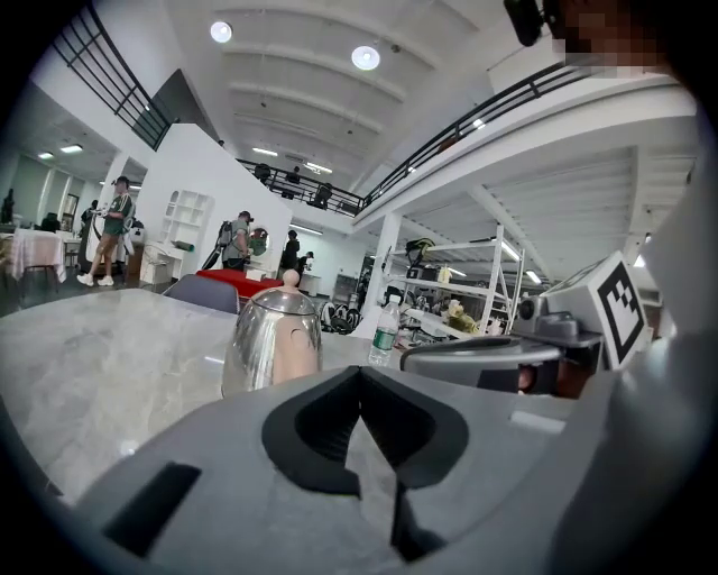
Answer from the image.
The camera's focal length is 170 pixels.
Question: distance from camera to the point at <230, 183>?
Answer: Somewhere near 257.2 cm.

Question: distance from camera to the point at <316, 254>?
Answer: Somewhere near 532.8 cm.

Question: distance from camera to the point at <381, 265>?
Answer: Somewhere near 297.2 cm.

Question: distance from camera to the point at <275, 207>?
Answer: Somewhere near 309.5 cm.

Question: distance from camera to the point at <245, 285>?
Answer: Somewhere near 130.5 cm.

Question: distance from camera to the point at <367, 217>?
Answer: Somewhere near 408.8 cm.

